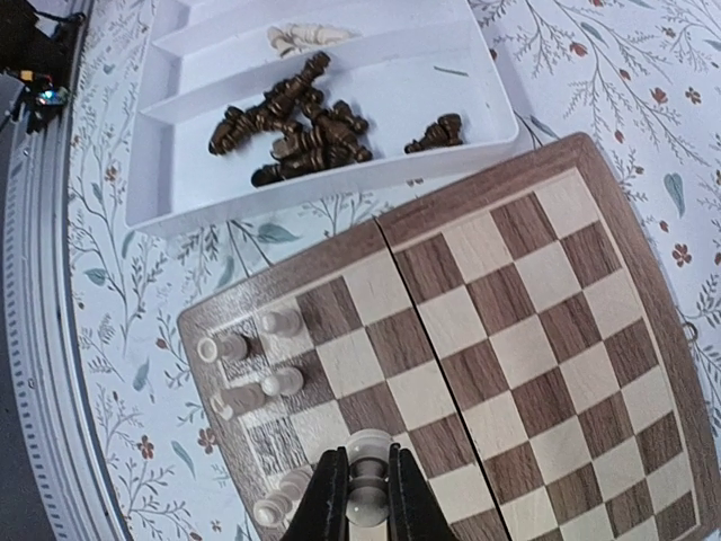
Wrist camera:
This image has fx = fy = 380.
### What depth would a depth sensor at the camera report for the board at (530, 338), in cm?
18.7 centimeters

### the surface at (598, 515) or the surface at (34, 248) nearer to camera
the surface at (598, 515)

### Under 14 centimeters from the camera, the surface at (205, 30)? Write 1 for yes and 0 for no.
0

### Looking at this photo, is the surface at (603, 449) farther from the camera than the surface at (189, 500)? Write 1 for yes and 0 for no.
0

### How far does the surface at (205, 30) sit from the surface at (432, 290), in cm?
29.1 centimeters

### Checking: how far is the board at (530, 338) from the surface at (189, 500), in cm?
26.0 centimeters

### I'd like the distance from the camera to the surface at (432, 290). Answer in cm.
20.0 centimeters

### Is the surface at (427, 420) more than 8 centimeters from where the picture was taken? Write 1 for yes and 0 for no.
1

